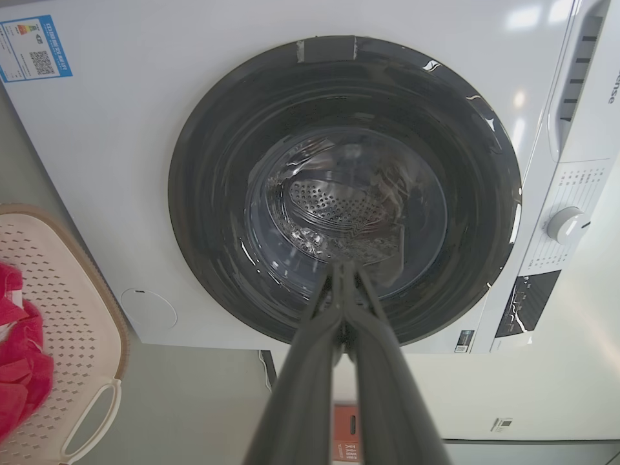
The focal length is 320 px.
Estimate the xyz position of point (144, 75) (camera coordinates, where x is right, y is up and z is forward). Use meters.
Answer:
(-0.209, 0.200, 0.437)

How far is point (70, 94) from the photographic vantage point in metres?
0.468

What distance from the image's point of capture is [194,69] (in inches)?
16.65

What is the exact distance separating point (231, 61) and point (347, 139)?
6.77 inches

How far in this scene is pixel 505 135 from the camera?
14.94 inches

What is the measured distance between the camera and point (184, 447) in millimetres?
939

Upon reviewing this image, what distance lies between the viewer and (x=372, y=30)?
0.365 meters

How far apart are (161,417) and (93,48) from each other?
0.826 meters

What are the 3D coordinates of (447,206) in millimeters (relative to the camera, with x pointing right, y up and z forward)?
(197, 38, 444)

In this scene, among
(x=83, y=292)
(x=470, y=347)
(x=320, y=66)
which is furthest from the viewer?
(x=470, y=347)

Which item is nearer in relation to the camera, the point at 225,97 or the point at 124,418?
the point at 225,97

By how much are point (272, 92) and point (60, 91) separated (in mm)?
301

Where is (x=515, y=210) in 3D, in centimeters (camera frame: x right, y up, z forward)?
(28.4, 3.1, 41.7)

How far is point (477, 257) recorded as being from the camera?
1.496 ft

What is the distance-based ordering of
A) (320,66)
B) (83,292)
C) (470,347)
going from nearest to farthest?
(320,66) → (83,292) → (470,347)

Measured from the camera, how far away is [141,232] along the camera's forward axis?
566 millimetres

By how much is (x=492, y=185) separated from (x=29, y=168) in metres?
0.685

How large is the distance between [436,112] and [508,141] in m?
0.105

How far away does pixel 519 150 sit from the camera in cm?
41.9

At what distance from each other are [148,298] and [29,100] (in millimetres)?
362

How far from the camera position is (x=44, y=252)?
443 mm

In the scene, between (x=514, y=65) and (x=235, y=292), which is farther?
(x=235, y=292)

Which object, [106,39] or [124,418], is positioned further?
[124,418]
